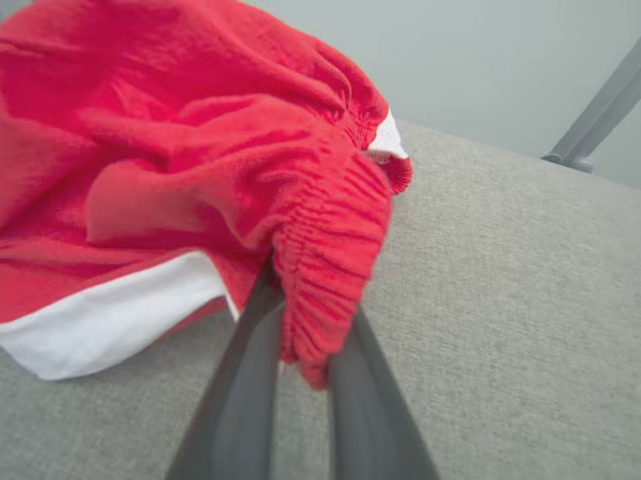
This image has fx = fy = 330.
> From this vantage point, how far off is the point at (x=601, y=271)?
0.207 m.
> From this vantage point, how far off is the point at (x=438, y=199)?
0.225 m.
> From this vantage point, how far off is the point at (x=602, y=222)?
0.243 m.
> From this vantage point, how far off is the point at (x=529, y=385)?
0.152 m.
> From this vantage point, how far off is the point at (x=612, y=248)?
0.223 m.
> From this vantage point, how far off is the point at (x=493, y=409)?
0.144 m.
